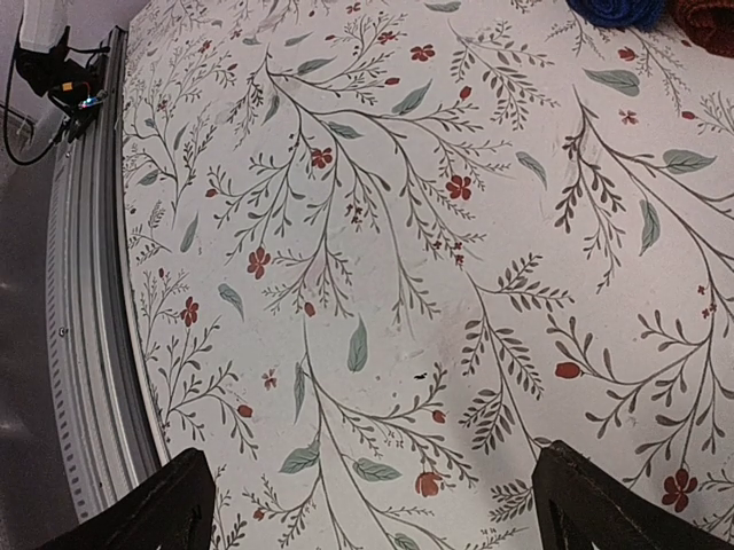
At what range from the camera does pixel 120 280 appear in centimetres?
28.6

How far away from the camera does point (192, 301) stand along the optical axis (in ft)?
0.793

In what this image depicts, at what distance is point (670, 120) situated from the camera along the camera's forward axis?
0.153 metres

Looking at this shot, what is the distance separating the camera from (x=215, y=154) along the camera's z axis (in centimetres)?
27.3

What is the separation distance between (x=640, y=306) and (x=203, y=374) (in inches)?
9.47

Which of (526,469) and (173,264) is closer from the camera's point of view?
(526,469)

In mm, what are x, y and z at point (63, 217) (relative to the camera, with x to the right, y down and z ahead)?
(-370, -67, 371)

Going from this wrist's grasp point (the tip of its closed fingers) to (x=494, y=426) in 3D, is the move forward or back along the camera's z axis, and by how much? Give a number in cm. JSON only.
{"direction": "forward", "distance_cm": 6.1}

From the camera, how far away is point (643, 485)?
12.1 cm

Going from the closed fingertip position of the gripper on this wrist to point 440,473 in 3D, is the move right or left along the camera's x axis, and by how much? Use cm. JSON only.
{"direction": "right", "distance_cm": 3.1}

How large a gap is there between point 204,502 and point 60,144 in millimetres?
631

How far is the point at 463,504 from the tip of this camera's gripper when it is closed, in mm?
86

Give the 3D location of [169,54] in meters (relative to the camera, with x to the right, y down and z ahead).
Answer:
(-0.238, -0.259, 0.374)

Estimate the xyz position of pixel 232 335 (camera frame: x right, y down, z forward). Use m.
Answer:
(-0.081, 0.038, 0.221)

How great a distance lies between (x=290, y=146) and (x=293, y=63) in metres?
0.084

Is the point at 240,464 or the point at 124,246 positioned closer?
the point at 240,464

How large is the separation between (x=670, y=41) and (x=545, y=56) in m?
0.087

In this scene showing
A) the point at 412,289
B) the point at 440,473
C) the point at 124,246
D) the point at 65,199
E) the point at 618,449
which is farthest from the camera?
the point at 65,199

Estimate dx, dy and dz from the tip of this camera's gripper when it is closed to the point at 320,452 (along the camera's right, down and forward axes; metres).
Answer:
(-0.026, 0.038, 0.088)

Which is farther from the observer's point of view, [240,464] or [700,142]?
[240,464]

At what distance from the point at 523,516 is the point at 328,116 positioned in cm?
24.7

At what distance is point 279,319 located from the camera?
0.693ft

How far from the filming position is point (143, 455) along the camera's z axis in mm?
238

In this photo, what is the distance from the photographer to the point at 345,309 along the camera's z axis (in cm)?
19.7

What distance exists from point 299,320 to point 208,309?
0.233ft

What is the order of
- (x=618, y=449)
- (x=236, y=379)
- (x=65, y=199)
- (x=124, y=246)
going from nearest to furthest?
(x=618, y=449), (x=236, y=379), (x=124, y=246), (x=65, y=199)

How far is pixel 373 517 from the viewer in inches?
6.38
